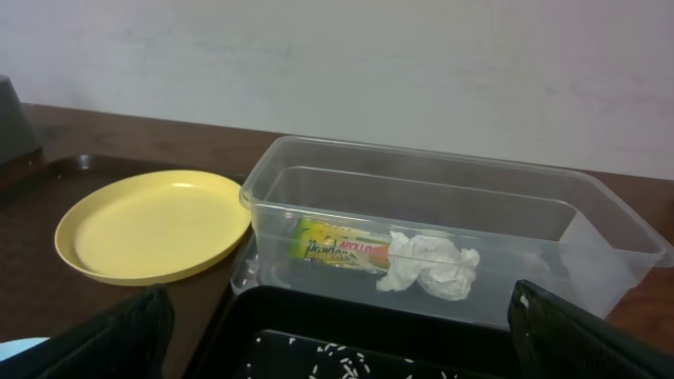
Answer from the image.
Give me the side offset to the white tissue near x=427, y=259, measured from the fingertips. (Unit: m)
=> Right by 0.069 m
Figure out whether the yellow plate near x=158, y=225 lies left or right of the hand.
=> Left
gripper pushed 0.41 m where it points... still short of the yellow plate? Answer yes or no.
=> No
